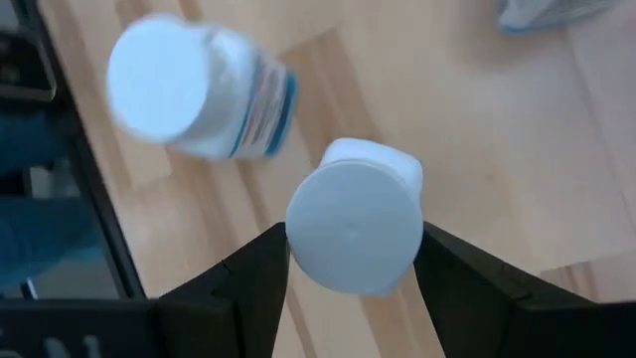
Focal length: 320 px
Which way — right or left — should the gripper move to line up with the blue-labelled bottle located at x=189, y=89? left
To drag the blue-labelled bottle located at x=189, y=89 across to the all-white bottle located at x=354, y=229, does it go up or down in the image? down
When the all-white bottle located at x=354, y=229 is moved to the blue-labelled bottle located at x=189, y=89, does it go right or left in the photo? left
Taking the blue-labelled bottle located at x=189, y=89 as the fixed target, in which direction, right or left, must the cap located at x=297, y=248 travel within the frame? left
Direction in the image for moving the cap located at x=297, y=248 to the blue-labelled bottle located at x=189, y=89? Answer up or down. up
